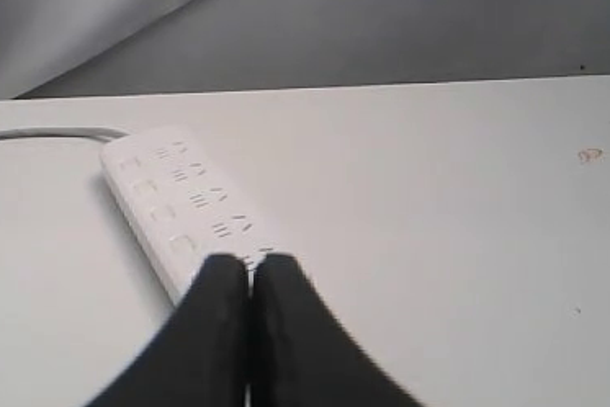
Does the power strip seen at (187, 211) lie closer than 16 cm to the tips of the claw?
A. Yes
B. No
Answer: B
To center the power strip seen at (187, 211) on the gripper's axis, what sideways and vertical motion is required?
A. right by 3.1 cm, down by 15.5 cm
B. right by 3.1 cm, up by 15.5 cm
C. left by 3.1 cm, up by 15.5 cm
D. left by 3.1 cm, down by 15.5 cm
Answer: D
